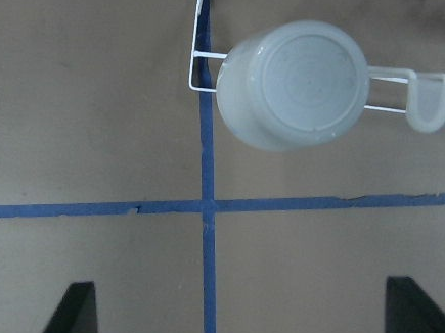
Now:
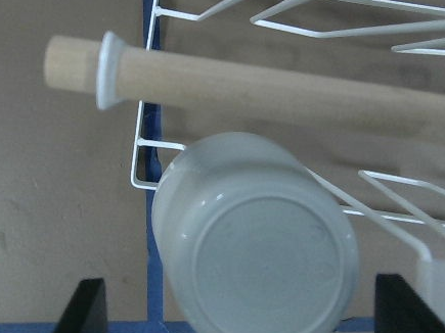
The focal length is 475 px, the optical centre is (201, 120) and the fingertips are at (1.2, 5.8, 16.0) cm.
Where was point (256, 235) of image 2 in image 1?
[302, 60]
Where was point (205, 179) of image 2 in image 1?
[265, 33]
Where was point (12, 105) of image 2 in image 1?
[94, 28]
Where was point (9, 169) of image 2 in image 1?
[91, 80]
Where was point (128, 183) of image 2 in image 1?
[186, 88]
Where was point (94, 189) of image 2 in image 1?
[159, 94]
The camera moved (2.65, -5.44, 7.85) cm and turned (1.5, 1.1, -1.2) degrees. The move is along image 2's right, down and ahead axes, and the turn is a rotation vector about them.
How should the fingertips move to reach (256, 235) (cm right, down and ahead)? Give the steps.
In image 1: (302, 60)
Lens distortion: small
Without the rotation = (302, 60) rotated by (-1.5, -1.1, 1.2) degrees = (293, 75)
Shift in y = 75 - 235 = -160 px
Pixels from centre = 75 - 120 = -45 px
Depth = (focal length * move down - pixels from centre * move ahead) / shift = (475 * (-5.44) - (-45) * 7.85) / (-160) = (-2584 - (-353.25)) / (-160) = -2230.75 / (-160) = 13.9 cm
Right of the camera = (x - centre x) * depth / focal length = (256 - 201) * 13.9 / 475 = 1.6 cm
Down from the camera = (y - centre y) * depth / focal length = (235 - 120) * 13.9 / 475 = 3.4 cm
From the fingertips = (right, down, depth) - fingertips = (1.6, 3.4, 13.9) - (1.2, 5.8, 16.0) = (0.4, -2.4, -2.1) cm
Between the fingers? no
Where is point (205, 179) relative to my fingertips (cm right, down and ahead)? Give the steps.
In image 1: (265, 33)
Lens distortion: small
Without the rotation = (265, 33) rotated by (-1.5, -1.1, 1.2) degrees = (257, 47)
Shift in y = 47 - 179 = -132 px
Pixels from centre = 47 - 120 = -73 px
Depth = (focal length * move down - pixels from centre * move ahead) / shift = (475 * (-5.44) - (-73) * 7.85) / (-132) = (-2584 - (-573.05)) / (-132) = -2010.95 / (-132) = 15.2 cm
Right of the camera = (x - centre x) * depth / focal length = (205 - 201) * 15.2 / 475 = 0.1 cm
Down from the camera = (y - centre y) * depth / focal length = (179 - 120) * 15.2 / 475 = 1.9 cm
From the fingertips = (right, down, depth) - fingertips = (0.1, 1.9, 15.2) - (1.2, 5.8, 16.0) = (-1.1, -3.9, -0.8) cm
Between the fingers? no
